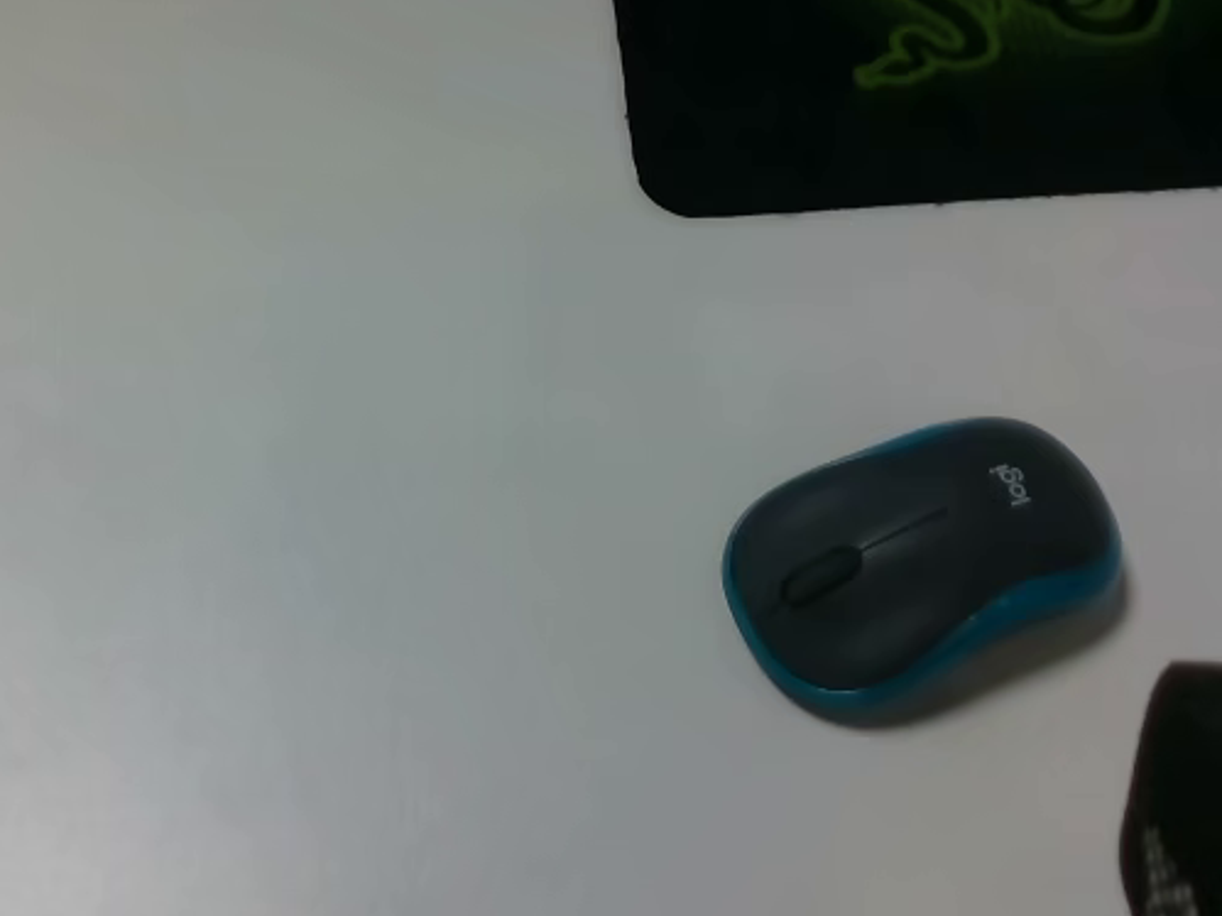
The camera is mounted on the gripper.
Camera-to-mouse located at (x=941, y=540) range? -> 13.6 inches
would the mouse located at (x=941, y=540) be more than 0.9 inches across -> yes
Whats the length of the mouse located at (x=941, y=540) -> 3.6 inches
